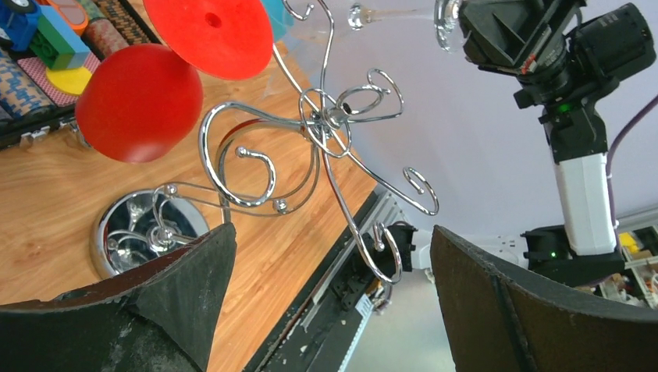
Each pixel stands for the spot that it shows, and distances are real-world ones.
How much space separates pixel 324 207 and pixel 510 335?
65.3cm

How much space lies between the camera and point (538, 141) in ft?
2.465

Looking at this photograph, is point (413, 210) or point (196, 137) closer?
point (196, 137)

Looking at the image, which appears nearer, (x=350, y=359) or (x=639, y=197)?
(x=350, y=359)

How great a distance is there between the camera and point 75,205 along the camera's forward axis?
1.298 feet

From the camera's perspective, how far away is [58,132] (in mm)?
414

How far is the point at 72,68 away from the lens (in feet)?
1.396

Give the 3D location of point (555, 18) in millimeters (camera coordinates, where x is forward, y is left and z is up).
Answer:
(326, -223, 165)

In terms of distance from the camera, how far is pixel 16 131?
1.156 feet

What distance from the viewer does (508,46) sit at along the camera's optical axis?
0.329 m

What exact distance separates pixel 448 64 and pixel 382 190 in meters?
0.363

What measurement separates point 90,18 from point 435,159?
743 mm

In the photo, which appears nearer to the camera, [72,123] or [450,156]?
[72,123]

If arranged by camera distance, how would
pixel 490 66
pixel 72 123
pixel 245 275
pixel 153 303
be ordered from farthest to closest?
pixel 245 275 > pixel 72 123 > pixel 490 66 > pixel 153 303

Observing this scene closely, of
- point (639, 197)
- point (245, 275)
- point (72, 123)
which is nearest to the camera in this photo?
point (72, 123)

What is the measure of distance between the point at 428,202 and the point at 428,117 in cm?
23.8

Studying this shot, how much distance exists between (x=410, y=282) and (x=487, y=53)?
25.92 inches

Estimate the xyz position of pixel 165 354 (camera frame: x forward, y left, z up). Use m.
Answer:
(0.086, 0.042, -0.043)

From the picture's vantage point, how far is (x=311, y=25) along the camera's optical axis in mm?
851

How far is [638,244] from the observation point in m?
4.175

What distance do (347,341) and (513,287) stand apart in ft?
1.962

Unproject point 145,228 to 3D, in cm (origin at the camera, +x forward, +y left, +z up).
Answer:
(42.1, 22.8, -5.4)

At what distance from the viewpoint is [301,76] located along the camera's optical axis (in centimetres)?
87.5
